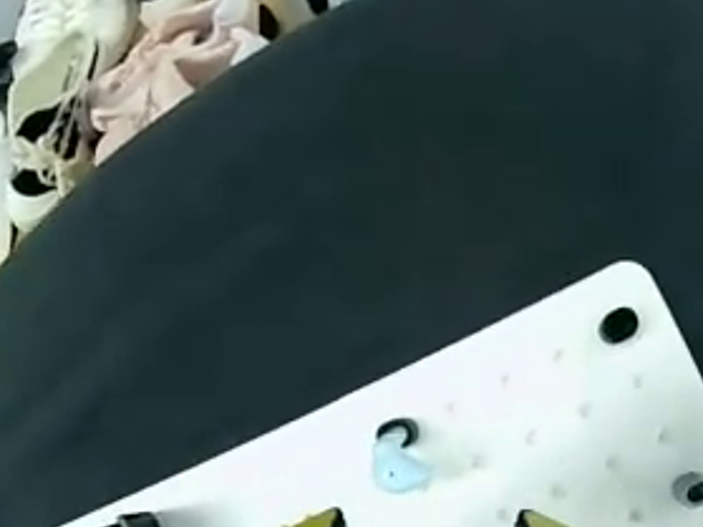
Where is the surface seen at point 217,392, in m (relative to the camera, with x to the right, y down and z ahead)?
(-0.055, 0.051, 0.208)

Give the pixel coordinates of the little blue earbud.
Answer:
(399, 465)

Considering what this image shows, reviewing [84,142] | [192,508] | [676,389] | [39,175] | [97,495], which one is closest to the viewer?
[676,389]

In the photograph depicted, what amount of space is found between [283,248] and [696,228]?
15.9 centimetres

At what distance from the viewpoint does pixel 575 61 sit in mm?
193

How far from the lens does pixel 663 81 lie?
179 millimetres

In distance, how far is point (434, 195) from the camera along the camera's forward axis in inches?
7.78

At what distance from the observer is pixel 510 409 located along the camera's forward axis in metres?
0.162

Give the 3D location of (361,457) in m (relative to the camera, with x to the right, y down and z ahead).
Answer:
(0.002, 0.067, 0.175)

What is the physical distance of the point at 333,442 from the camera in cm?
17.9

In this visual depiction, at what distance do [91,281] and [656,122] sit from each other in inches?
10.45

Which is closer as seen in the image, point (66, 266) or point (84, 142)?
point (66, 266)

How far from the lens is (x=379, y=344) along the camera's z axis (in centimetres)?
19.0

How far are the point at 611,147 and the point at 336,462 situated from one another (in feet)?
0.505

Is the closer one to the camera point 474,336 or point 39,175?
point 474,336

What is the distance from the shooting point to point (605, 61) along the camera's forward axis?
0.621ft

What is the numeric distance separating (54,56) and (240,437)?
60.7 cm

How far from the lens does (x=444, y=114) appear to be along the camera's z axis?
20.5 centimetres

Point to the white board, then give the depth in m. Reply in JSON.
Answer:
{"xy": [585, 414], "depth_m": 0.154}
